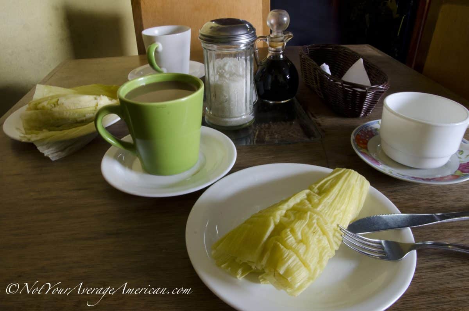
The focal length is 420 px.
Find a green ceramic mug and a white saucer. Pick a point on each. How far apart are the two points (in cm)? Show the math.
Green ceramic mug: at (159, 126), depth ≈ 44.3 cm
White saucer: at (173, 184), depth ≈ 46.0 cm
Difference across the image ≈ 6.4 cm
Depth difference = 46.0 - 44.3 = 1.7 cm
Total distance = √(difference across the image² + depth difference²) = √(6.4² + 1.7²) = 6.6 cm
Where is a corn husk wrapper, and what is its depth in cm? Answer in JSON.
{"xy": [294, 233], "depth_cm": 35.3}
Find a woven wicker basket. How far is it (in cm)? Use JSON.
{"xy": [338, 87], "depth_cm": 57.9}
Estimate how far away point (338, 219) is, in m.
0.38
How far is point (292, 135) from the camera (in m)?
0.56
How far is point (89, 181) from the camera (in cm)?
48.3
